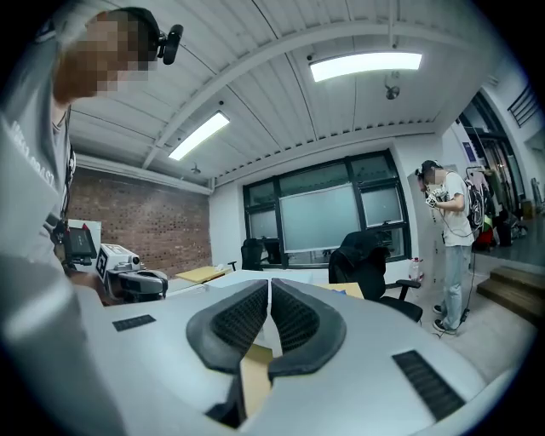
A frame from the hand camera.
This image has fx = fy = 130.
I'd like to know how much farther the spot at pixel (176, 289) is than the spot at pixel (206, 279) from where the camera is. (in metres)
0.85 m
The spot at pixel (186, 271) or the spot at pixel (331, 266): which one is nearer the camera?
the spot at pixel (331, 266)
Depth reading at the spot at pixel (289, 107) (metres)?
1.51 m
